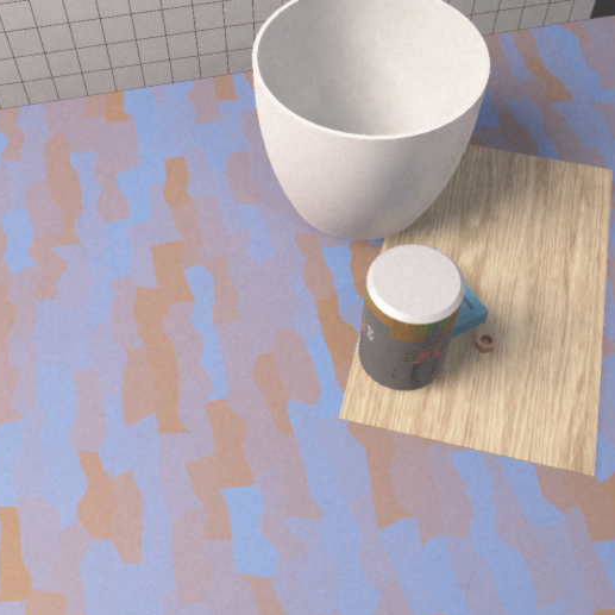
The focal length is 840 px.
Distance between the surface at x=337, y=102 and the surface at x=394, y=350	310 mm
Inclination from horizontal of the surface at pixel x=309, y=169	85°
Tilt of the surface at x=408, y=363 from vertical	0°
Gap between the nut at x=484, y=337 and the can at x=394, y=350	28 mm
